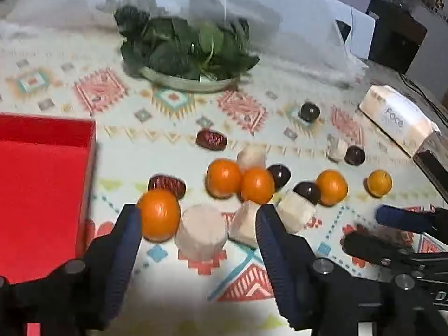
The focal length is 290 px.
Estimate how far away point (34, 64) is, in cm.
34.3
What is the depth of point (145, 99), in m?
0.337
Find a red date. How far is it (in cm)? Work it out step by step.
Location: (161, 181)
Edges: (149, 180), (186, 191)
Size in the image = √((186 - 149)² + (191 - 180)²) = 39 px
Actual size ≈ 3.1 cm
Distance from the camera = focal length × actual size / size in the image = 290 × 3.1 / 39 = 23.1 cm
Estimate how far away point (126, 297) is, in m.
0.165
